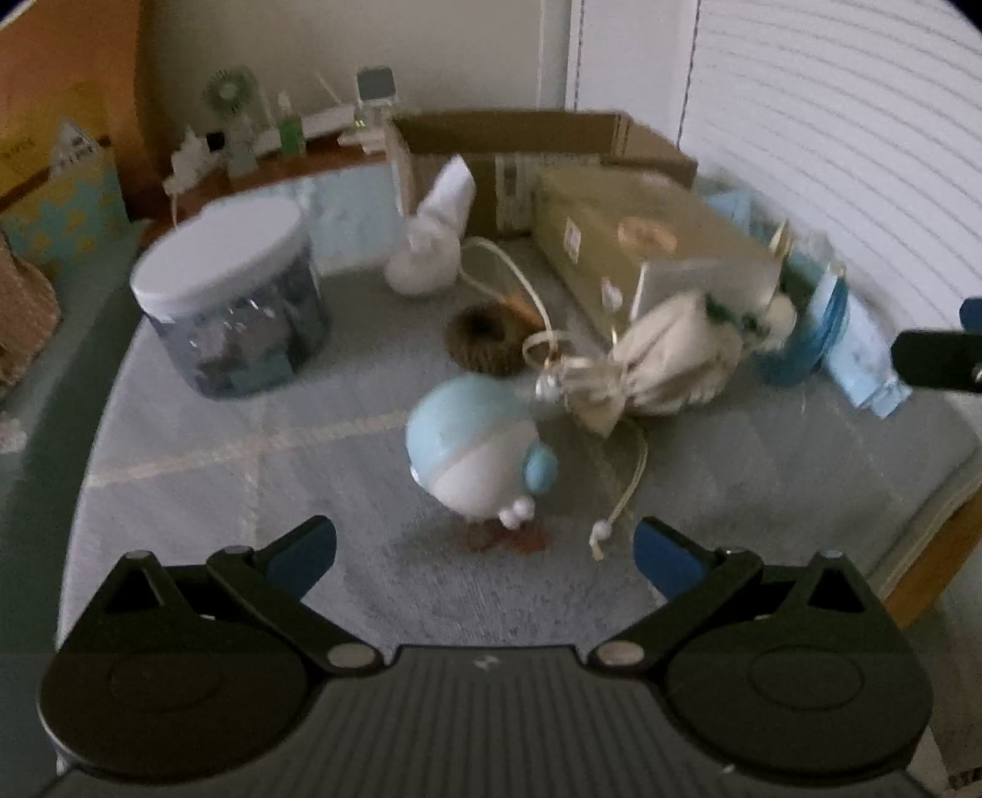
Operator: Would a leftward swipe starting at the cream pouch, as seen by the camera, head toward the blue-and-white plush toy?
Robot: yes
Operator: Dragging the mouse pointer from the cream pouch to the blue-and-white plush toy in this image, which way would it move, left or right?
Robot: left
